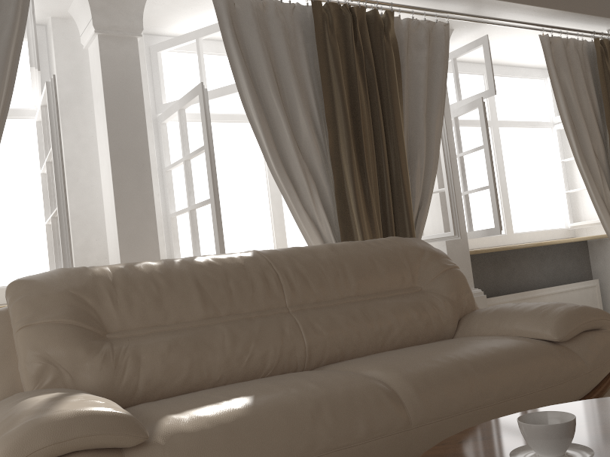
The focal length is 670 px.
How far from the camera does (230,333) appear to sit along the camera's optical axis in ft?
7.24

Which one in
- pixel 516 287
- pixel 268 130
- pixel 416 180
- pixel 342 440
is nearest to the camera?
pixel 342 440

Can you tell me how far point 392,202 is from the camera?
12.0 ft

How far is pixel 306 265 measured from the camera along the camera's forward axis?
2.54m

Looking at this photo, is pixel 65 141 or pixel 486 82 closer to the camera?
pixel 65 141

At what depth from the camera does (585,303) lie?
5380 mm

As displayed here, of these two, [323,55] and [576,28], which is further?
[576,28]

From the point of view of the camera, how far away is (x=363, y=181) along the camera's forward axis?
350 cm

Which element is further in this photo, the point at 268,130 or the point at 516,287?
the point at 516,287

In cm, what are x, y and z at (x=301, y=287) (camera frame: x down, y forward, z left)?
(22, 246, 1)

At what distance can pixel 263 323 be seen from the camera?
2.30m

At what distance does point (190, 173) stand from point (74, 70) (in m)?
0.84

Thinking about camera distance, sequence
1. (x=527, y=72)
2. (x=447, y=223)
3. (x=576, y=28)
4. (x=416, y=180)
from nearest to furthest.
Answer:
(x=416, y=180) → (x=447, y=223) → (x=576, y=28) → (x=527, y=72)

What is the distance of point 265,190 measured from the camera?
14.1 ft

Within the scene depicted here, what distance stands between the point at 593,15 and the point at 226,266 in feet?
11.5

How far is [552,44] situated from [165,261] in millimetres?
3433

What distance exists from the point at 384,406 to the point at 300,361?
0.53m

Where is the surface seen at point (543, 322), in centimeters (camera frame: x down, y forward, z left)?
(33, 235, -84)

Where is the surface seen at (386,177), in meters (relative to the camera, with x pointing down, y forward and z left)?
(-0.28, 3.61, -0.44)

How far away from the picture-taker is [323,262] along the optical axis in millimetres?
2584

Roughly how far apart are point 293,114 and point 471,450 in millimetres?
2391

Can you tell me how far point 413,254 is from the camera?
280 cm

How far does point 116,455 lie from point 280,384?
529 millimetres
